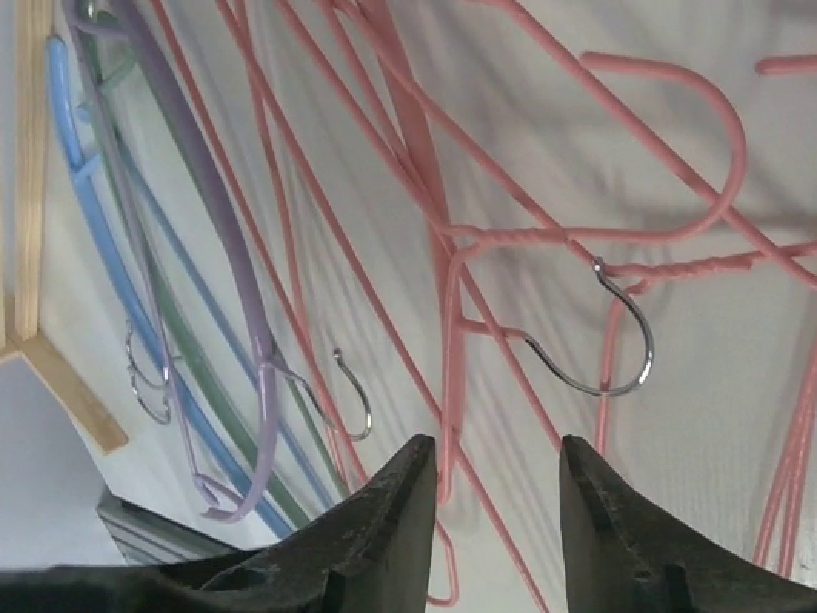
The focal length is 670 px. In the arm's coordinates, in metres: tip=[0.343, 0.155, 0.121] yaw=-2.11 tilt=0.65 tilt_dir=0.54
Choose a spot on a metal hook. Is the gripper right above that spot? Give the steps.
Metal hook: at (600, 268)
Spot straight below the gripper: (679, 267)
Error right in the image ≈ -0.029 m
Error up in the image ≈ -0.008 m
Image right, in the arm's axes = (cos(yaw), sin(yaw)) = (cos(-2.11), sin(-2.11)) = (-0.513, -0.858)
Image up, in the arm's axes = (-sin(yaw), cos(yaw)) = (0.858, -0.513)
Move = error right · image right + error up · image up = -0.029 · (-0.513, -0.858) + (-0.008) · (0.858, -0.513) = (0.008, 0.029) m
Goal = tip + move = (0.343, 0.155) + (0.008, 0.029) = (0.351, 0.184) m
Distance to move = √(0.008² + 0.029²) = 0.030 m
Lined up (within 0.02 m)? 0.030 ≥ 0.02, so no
